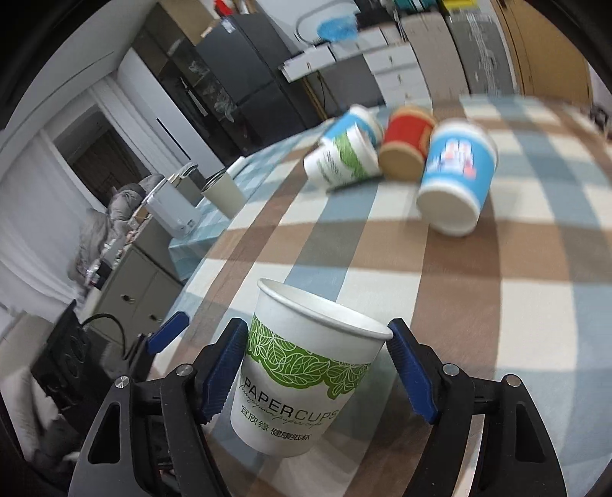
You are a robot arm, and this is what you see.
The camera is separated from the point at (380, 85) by one hundred thirty centimetres.
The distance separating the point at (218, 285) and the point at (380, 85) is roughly one hundred seventy-seven centimetres.
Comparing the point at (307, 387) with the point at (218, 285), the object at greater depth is the point at (218, 285).
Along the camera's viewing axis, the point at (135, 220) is eighty-nine centimetres out.
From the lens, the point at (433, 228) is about twenty centimetres away.
